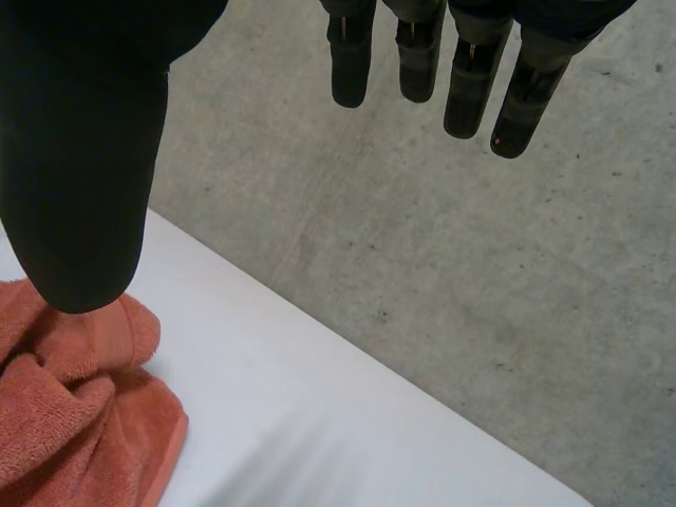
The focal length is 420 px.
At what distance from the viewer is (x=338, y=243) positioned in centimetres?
74.5

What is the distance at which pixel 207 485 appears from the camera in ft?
1.116

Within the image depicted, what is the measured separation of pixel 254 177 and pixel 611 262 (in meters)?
0.611

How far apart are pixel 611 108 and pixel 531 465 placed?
55.5cm

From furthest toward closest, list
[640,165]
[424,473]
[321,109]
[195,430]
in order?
[321,109], [640,165], [424,473], [195,430]

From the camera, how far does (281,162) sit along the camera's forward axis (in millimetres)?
770

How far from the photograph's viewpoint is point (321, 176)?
0.748m

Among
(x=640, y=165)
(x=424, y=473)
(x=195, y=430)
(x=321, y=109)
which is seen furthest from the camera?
(x=321, y=109)

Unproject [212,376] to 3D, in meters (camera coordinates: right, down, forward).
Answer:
(-0.136, 0.141, 0.464)

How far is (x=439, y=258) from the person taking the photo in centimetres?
69.1

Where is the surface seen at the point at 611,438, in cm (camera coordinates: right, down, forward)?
(42.0, 28.7, 62.5)

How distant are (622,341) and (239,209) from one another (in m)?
0.676

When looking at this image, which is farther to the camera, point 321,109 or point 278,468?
point 321,109

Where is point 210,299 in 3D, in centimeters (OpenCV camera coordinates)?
(-18.6, 7.4, 62.6)

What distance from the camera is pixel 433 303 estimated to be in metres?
0.698

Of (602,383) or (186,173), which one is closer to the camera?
(602,383)

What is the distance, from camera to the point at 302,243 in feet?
2.514

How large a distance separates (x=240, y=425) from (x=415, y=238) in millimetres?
416

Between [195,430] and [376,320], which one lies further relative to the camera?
[376,320]

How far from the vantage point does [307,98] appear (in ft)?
2.452

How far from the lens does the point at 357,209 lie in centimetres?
73.0

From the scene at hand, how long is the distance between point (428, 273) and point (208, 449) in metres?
0.446

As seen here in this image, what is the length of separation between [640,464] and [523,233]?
382mm
